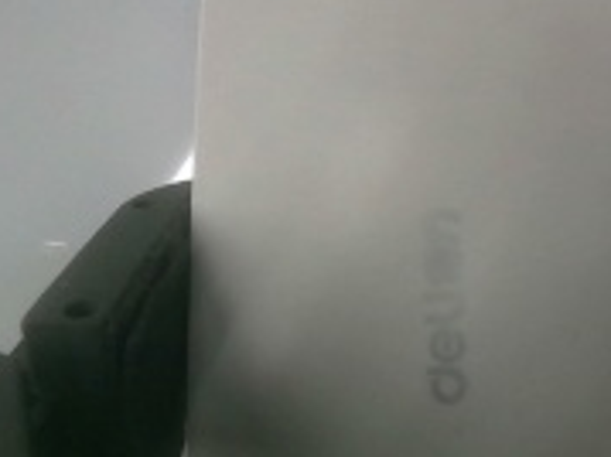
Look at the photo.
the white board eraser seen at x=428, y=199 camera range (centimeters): 9.2
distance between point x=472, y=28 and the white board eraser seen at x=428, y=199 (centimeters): 2.5
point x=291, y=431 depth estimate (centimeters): 8.7
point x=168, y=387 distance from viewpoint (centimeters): 8.4
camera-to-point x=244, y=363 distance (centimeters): 8.9
